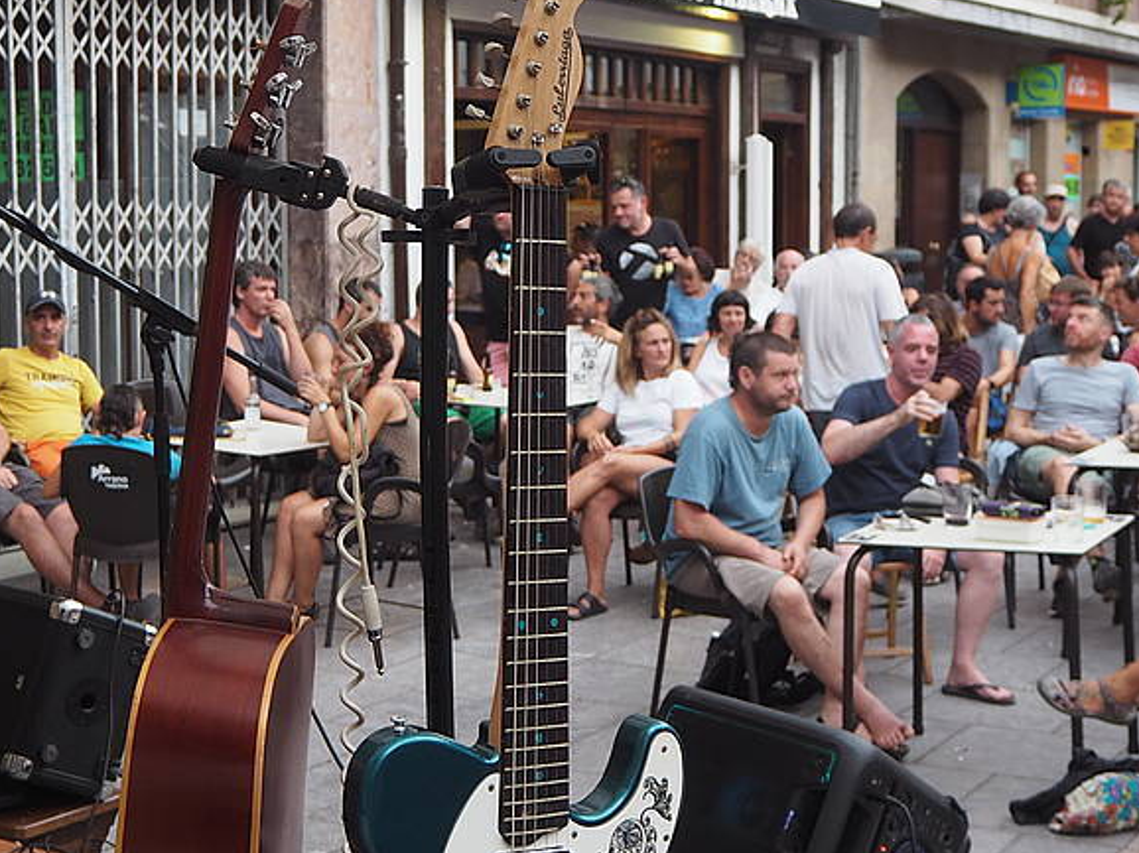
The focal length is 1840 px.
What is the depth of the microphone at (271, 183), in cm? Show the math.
Edges: (197, 170), (350, 186)
Real size parallel to the image plane: about 20.0 cm
Apparent size = sqrt((350 - 197)^2 + (186 - 170)^2) = 154 px
Depth = focal length * real size / apparent size = 1840 * 20.0 / 154 = 239.0 cm
